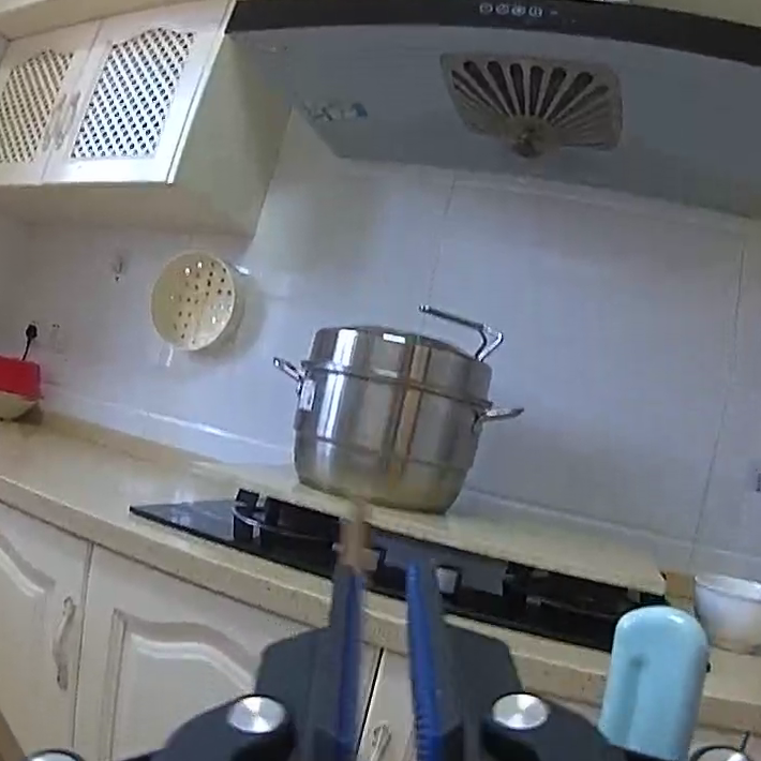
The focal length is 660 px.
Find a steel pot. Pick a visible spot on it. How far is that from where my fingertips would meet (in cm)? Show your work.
Where the fingertips would meet: pixel (372, 588), depth ≈ 13.1 cm
Steel pot: pixel (391, 411), depth ≈ 89.5 cm
Forward = object depth - fingertip depth = 89.5 - 13.1 = 76.4 cm
Right of the fingertips ≈ 2.4 cm
Down from the fingertips ≈ -4.2 cm
Total distance = √(forward² + right² + down²) = √(76.4² + 2.4² + (-4.2)²) = 76.6 cm
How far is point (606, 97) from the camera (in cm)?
90.1
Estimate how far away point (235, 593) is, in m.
0.713
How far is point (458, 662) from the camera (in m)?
0.095
